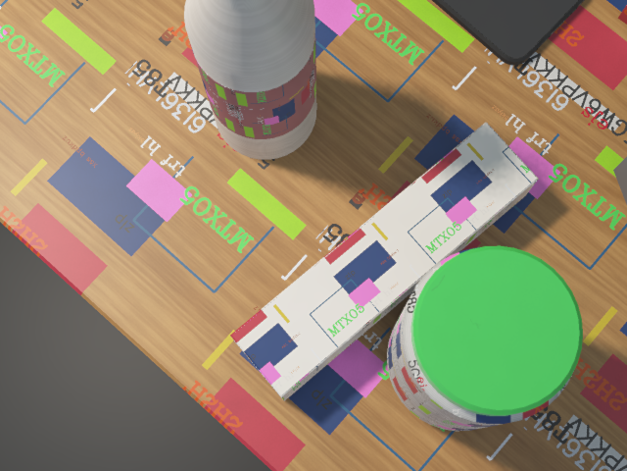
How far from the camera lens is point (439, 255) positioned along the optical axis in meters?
0.560

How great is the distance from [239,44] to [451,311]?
0.147m

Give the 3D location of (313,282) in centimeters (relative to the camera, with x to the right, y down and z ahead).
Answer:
(0.0, 2.5, 55.8)

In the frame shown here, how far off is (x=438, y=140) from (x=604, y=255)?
0.115 meters

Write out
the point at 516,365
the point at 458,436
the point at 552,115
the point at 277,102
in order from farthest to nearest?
the point at 552,115 → the point at 458,436 → the point at 277,102 → the point at 516,365

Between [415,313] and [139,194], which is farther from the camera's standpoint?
[139,194]

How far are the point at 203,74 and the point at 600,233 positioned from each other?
247mm

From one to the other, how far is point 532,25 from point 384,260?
174mm

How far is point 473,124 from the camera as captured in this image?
616 millimetres

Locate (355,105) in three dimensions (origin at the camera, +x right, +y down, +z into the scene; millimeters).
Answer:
(24, -76, 619)

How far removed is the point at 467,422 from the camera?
47.2 cm

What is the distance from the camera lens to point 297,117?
0.560 metres

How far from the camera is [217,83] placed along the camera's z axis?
503 mm

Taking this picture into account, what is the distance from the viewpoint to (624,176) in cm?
59.4

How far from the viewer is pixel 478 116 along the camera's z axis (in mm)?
617

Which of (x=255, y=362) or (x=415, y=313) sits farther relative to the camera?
(x=255, y=362)

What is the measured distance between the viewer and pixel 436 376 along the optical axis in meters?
0.443
